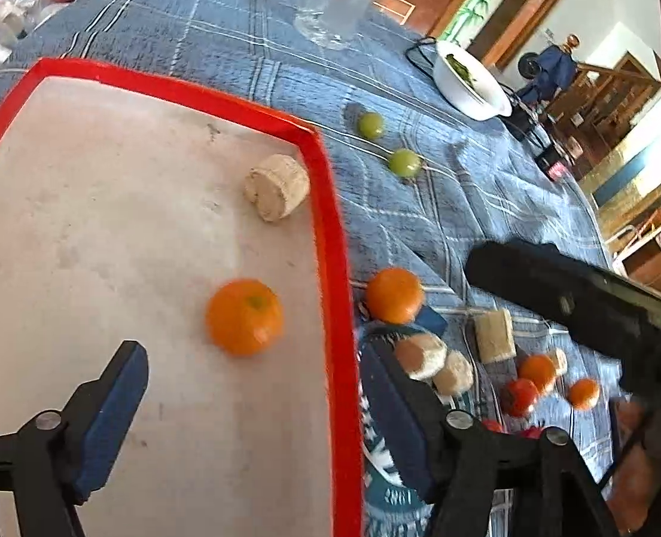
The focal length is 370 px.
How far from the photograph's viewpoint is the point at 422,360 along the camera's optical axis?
21.1 centimetres

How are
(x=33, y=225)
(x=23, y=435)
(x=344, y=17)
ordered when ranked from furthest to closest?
(x=344, y=17), (x=33, y=225), (x=23, y=435)

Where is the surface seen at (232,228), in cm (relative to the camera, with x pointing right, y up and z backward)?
(-5.6, 2.3, -20.5)

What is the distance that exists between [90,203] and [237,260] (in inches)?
3.45

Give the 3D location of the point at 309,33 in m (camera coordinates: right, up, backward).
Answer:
(-0.013, 0.287, -0.389)

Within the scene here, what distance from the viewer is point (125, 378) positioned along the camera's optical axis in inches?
3.32

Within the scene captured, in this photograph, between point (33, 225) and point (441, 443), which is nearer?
point (441, 443)

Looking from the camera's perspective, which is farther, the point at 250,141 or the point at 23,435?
the point at 250,141

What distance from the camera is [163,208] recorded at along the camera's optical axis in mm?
186

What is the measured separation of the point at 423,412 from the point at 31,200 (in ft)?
0.651

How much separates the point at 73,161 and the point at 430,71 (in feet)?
1.794

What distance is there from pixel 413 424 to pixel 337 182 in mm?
222

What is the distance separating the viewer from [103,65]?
0.570ft

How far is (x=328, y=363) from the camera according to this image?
0.188 meters

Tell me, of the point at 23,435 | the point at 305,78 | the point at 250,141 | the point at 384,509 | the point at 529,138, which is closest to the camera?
the point at 23,435

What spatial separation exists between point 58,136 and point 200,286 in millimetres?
128

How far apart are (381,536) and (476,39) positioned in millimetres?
1574

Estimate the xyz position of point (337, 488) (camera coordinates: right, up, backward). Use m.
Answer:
(0.008, -0.103, -0.153)

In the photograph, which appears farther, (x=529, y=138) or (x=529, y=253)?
(x=529, y=138)

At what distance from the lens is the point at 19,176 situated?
141 millimetres

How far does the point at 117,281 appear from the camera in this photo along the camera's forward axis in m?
0.155

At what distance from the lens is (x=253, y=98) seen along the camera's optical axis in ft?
0.921

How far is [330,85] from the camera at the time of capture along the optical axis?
0.306 m
